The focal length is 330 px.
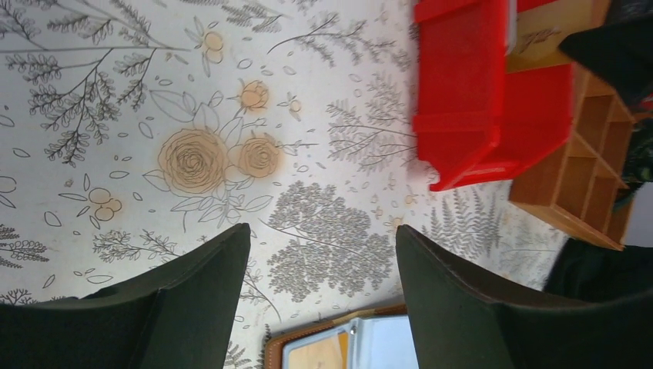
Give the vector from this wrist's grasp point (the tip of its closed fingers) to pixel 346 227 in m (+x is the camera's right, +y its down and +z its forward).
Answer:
(0.017, 0.013, 0.116)

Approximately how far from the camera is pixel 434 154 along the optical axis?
0.278m

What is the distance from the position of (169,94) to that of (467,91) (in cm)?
20.1

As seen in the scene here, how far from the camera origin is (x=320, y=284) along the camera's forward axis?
0.258 metres

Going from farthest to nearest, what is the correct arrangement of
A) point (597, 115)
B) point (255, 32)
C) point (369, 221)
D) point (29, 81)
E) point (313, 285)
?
1. point (597, 115)
2. point (369, 221)
3. point (313, 285)
4. point (255, 32)
5. point (29, 81)

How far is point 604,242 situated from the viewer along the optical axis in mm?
463

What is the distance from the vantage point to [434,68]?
269 millimetres

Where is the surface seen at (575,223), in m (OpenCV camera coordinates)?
(0.300, 0.043, 0.398)

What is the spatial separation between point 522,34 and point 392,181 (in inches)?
7.00

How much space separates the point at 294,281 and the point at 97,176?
14.2 cm

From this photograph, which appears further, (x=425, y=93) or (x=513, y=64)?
(x=513, y=64)

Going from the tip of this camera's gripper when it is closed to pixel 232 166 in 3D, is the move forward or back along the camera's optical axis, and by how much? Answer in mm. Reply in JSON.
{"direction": "forward", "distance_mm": 60}

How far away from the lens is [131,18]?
0.560ft

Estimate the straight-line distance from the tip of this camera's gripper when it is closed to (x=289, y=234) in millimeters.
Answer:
93

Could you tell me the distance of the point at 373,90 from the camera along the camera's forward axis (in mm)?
263

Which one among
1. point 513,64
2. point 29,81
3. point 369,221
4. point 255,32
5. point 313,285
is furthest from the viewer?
point 513,64

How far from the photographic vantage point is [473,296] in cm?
7.2

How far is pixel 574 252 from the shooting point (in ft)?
1.612

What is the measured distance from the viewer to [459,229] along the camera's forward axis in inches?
13.70

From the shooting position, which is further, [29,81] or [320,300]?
[320,300]

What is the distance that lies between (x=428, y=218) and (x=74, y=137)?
10.93 inches

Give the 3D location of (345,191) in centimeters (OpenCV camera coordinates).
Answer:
(1.3, 0.3, 26.0)

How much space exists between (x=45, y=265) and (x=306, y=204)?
15.0 cm

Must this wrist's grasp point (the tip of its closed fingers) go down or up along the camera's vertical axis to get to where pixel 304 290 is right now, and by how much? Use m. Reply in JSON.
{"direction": "down", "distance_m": 0.059}

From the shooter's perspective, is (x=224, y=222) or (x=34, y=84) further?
(x=224, y=222)

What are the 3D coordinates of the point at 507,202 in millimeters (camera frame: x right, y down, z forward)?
(215, 18, 395)
